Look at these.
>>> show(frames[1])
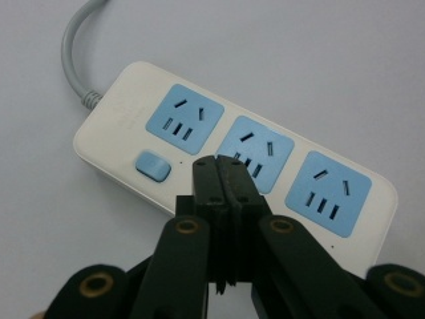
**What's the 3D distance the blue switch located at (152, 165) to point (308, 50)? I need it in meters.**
0.145 m

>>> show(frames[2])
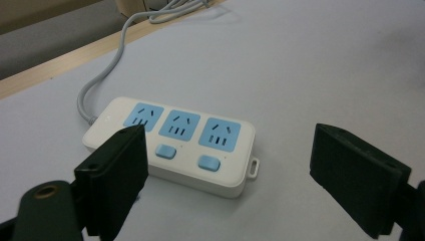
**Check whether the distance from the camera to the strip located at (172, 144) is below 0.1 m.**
no

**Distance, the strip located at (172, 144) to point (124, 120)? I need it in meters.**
0.063 m

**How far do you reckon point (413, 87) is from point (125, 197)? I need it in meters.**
0.359 m

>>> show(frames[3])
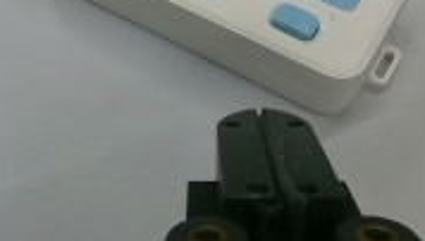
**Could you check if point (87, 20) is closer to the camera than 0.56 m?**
yes

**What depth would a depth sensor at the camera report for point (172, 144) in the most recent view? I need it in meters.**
0.211 m

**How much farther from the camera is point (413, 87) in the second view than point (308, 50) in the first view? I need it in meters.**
0.064 m

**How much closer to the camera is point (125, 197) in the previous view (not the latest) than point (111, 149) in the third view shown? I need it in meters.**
0.132 m

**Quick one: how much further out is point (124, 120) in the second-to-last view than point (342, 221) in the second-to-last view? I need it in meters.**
0.044 m

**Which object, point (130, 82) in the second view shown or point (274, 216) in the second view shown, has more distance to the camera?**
point (130, 82) in the second view shown

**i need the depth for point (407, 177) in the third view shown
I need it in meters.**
0.204 m

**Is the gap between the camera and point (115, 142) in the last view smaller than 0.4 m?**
yes

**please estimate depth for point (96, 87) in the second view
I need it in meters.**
0.313 m

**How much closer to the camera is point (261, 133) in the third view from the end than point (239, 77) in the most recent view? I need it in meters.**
0.068 m

